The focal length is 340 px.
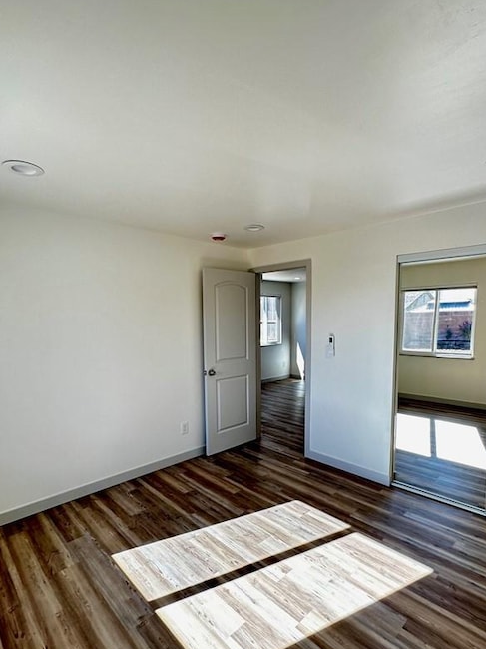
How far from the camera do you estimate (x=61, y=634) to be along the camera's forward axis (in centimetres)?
157

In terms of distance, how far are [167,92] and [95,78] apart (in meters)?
0.25

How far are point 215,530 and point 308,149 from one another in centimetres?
253

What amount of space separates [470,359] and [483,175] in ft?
9.15

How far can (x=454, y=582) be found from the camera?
1.90 meters

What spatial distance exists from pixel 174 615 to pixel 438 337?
434cm

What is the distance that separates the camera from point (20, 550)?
219 cm

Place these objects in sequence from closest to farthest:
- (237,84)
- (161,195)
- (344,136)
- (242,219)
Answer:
1. (237,84)
2. (344,136)
3. (161,195)
4. (242,219)

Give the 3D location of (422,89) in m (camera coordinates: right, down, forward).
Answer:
(0.67, -0.87, 1.37)

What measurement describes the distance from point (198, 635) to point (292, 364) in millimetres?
6927

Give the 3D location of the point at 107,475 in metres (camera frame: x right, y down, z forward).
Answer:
(-1.25, 1.41, 3.05)

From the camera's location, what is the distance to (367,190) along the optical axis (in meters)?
2.40

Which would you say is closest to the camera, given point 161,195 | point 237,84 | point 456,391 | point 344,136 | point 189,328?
point 237,84

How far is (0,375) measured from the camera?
250cm

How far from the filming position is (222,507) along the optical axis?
274 centimetres

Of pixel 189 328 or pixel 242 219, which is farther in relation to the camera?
pixel 189 328

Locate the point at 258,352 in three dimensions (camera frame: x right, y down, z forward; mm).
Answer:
(199, 384, 4325)

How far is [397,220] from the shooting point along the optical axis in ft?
10.1

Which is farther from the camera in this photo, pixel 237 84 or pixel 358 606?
pixel 358 606

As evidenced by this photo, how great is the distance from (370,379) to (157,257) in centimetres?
237

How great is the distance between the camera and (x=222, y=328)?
3.91m

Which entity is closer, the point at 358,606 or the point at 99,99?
the point at 99,99

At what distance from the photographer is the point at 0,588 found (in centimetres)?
186
